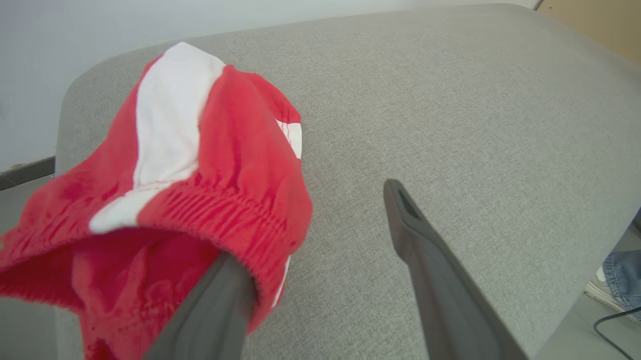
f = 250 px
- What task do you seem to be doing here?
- Handling a piece of fabric
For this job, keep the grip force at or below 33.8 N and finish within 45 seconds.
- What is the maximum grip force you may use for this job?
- 33.8 N
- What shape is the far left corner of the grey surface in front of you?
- It is rounded.
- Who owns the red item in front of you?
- I can't tell who owns it from a photo.
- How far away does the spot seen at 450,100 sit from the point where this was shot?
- 269 mm
